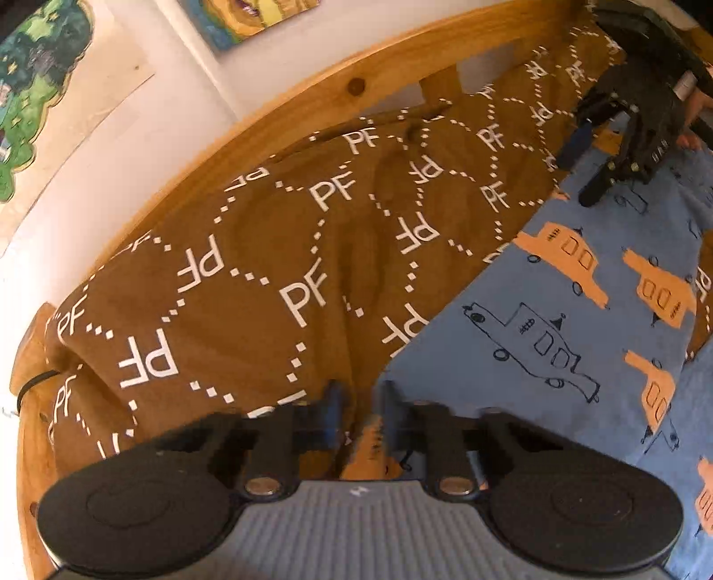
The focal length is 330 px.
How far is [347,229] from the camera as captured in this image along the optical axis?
0.741ft

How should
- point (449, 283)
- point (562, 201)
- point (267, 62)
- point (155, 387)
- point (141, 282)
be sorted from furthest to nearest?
1. point (267, 62)
2. point (562, 201)
3. point (449, 283)
4. point (141, 282)
5. point (155, 387)

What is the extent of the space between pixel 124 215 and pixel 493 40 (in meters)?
0.50

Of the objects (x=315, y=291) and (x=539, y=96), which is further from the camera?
(x=539, y=96)

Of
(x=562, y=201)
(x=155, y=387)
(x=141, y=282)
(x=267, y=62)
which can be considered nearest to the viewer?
(x=155, y=387)

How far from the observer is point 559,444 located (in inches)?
2.69

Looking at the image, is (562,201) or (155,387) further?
(562,201)

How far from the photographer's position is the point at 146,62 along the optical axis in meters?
0.21

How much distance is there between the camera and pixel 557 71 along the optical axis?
281 millimetres

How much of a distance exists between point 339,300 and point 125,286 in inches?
5.43

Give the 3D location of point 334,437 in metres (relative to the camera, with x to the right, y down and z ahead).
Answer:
(-0.008, 0.038, 0.093)

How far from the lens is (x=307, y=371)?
0.569 feet

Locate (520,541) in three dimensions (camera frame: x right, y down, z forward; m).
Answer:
(0.027, 0.039, 0.041)

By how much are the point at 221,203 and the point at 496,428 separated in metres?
0.22

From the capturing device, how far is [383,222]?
0.24m

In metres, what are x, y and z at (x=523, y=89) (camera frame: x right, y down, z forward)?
(0.198, -0.267, 0.301)

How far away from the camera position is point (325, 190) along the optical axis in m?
0.23

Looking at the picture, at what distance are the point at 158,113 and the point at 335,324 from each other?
0.30m

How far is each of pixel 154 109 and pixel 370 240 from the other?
27.4 centimetres

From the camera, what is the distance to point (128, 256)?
0.597 feet

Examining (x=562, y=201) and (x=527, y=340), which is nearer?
(x=527, y=340)

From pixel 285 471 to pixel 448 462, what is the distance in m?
0.04

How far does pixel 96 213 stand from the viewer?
0.899 ft
